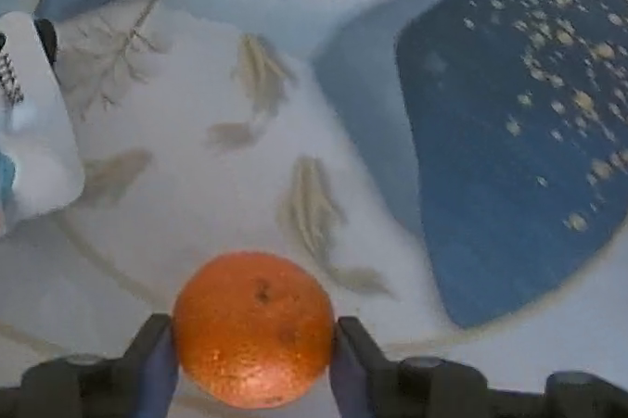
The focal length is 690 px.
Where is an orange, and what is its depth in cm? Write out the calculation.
Location: (253, 321)
Edges: (253, 252), (253, 408)
Apparent span = 408 - 252 = 156 px
Real span ~ 3.3 cm
Distance from the camera = focal length * real span / apparent span = 690 * 3.3 / 156 = 14.6 cm
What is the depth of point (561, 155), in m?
0.217
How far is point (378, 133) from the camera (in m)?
0.226
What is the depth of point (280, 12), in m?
0.255
